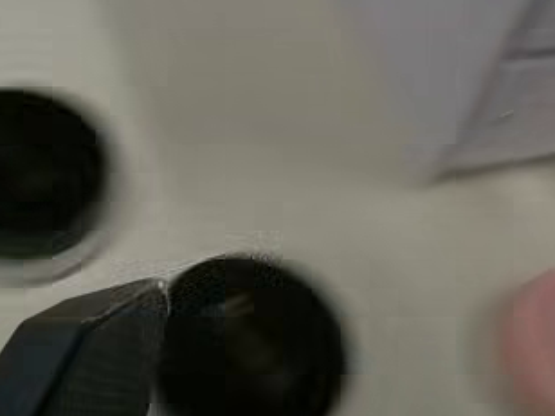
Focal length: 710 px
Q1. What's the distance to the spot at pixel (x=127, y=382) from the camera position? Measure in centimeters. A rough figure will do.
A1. About 8 cm from the camera.

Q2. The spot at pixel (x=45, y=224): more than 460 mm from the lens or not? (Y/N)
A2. N.

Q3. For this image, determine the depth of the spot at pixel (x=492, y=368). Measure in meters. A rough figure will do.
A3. The depth is 0.20 m.

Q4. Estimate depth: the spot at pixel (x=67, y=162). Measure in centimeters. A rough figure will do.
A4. 20 cm, roughly.

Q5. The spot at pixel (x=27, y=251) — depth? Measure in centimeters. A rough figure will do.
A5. Estimated at 19 cm.

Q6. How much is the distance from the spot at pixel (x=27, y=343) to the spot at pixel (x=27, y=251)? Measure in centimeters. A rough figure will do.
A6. They're about 12 cm apart.

